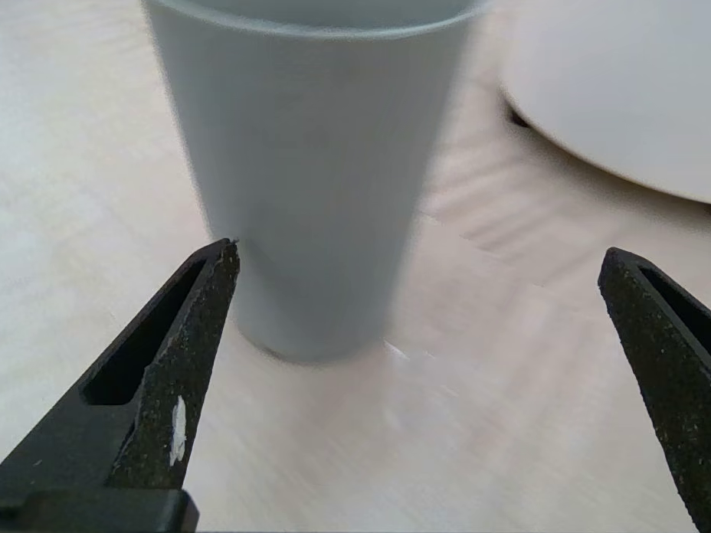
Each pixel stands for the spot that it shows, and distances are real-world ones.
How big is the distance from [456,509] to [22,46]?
1.429 ft

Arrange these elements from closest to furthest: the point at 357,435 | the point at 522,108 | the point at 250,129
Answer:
1. the point at 250,129
2. the point at 357,435
3. the point at 522,108

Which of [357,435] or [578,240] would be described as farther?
[578,240]

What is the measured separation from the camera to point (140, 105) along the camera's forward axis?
13.18 inches

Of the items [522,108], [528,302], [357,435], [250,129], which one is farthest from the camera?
[522,108]

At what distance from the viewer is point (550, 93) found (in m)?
0.266

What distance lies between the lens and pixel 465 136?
31.9 cm

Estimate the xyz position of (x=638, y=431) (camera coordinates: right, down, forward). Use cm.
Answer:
(10.1, 5.9, 17.3)

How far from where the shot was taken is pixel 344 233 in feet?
0.465

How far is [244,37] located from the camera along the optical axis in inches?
3.99

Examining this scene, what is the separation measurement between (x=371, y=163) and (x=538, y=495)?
11.7cm

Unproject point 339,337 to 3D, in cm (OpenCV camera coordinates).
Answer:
(-0.5, 2.5, 18.0)

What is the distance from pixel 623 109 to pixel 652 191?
0.068m

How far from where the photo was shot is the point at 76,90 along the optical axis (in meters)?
0.346

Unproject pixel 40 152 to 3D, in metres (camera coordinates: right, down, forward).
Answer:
(-0.176, -0.064, 0.289)

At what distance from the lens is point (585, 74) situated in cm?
24.6

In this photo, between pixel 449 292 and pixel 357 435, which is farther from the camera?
pixel 449 292

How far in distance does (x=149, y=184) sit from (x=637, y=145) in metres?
0.250

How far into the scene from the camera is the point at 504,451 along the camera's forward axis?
0.166 m

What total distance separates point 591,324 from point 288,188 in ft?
0.489

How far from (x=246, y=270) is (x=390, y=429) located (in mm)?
72

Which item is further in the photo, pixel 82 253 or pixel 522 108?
pixel 522 108

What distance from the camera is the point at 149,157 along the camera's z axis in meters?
0.291
